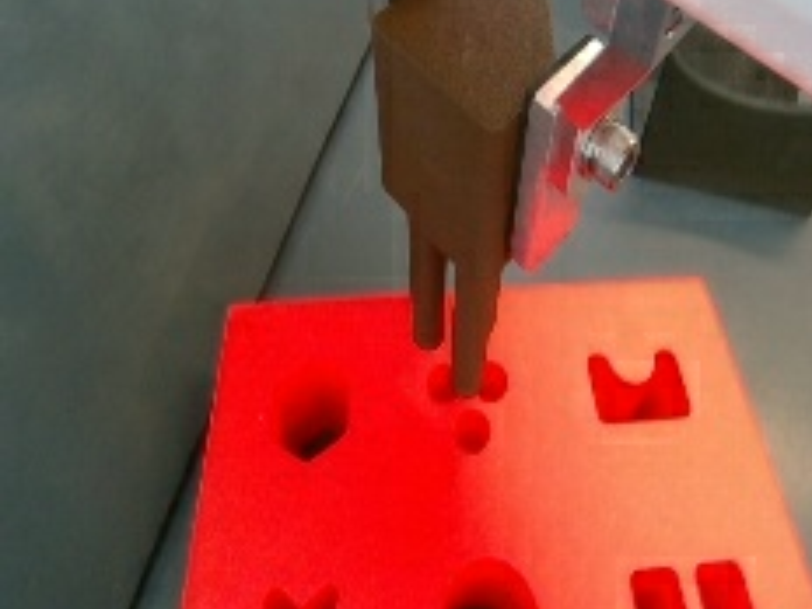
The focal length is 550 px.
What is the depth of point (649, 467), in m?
0.222
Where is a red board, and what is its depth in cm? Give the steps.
Pixel: (631, 530)
Endpoints: (201, 502), (782, 502)
Span in the image = 782 − 201 = 581 px
True span ≈ 22.8 cm
Depth = focal length × true span ÷ span in the image = 550 × 22.8 ÷ 581 = 21.6 cm
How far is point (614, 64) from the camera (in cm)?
10.8
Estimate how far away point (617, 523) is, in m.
0.210
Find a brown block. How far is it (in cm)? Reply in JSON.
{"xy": [460, 64], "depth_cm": 11.5}
